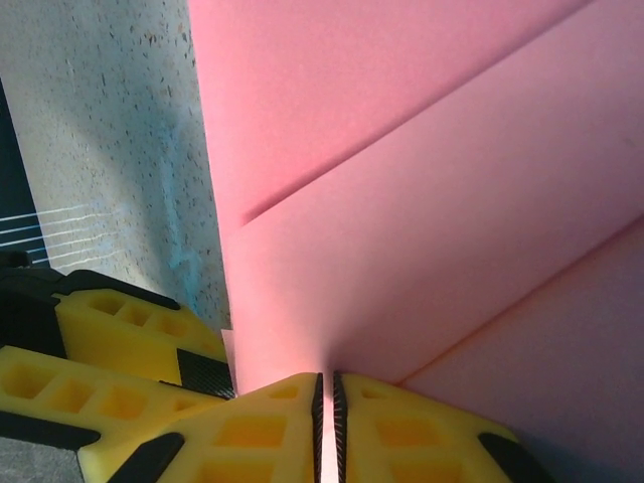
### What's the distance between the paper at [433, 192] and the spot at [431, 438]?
The real-world distance between the paper at [433, 192] and the spot at [431, 438] is approximately 0.041 metres.

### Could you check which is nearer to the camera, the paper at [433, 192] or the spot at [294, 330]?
Of the two, the paper at [433, 192] and the spot at [294, 330], the one nearest the camera is the paper at [433, 192].

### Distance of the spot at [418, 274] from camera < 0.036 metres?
nope

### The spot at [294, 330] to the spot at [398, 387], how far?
The distance of the spot at [294, 330] from the spot at [398, 387] is about 0.038 metres.

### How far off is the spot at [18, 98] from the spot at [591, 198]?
The real-world distance between the spot at [591, 198] and the spot at [18, 98] is approximately 0.495 metres.

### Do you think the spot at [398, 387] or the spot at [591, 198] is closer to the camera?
Between the spot at [398, 387] and the spot at [591, 198], the lens is nearest to the spot at [591, 198].

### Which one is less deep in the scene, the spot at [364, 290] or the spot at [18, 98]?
Of the spot at [364, 290] and the spot at [18, 98], nearest the camera position is the spot at [364, 290].

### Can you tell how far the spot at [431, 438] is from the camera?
From the viewpoint of this photo, the spot at [431, 438] is 0.066 metres away.

